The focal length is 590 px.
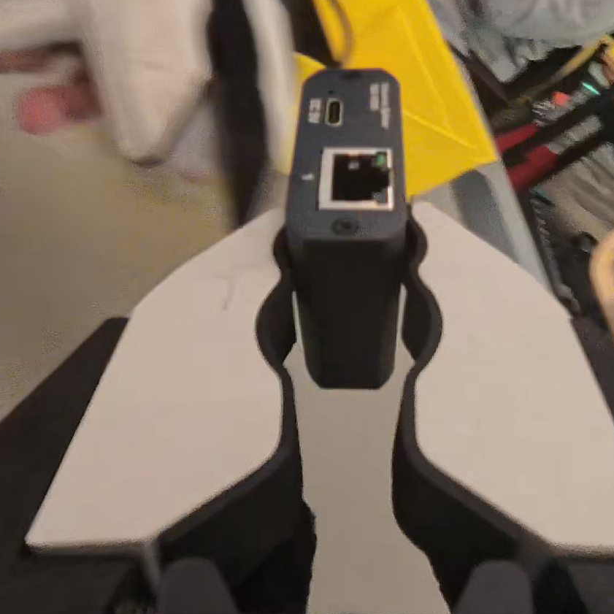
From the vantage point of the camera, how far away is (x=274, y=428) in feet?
0.25

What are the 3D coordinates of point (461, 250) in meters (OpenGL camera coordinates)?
(0.030, 0.011, -0.108)

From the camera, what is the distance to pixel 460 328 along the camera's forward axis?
9.1 centimetres

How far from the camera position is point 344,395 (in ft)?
1.25

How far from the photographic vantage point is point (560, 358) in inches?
3.32

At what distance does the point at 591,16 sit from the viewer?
1.14 metres

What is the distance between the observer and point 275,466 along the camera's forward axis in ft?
0.24

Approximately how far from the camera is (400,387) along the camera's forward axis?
424mm

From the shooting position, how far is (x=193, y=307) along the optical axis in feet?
0.32

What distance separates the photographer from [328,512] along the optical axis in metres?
0.33

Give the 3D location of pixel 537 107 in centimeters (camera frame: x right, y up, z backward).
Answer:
(63.2, 54.3, -150.2)

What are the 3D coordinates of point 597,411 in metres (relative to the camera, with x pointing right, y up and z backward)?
(0.039, -0.014, -0.076)
